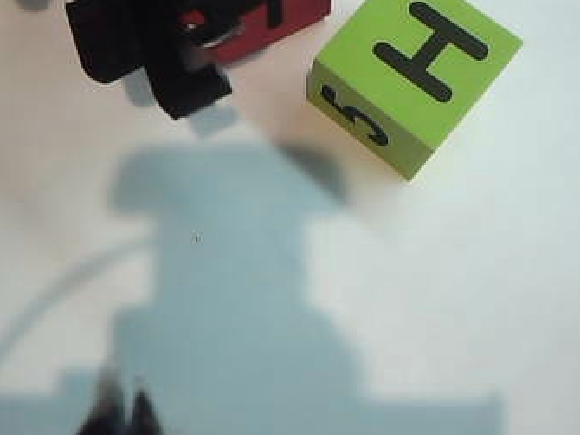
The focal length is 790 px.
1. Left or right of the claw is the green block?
right
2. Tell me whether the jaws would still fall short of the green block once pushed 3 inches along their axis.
yes
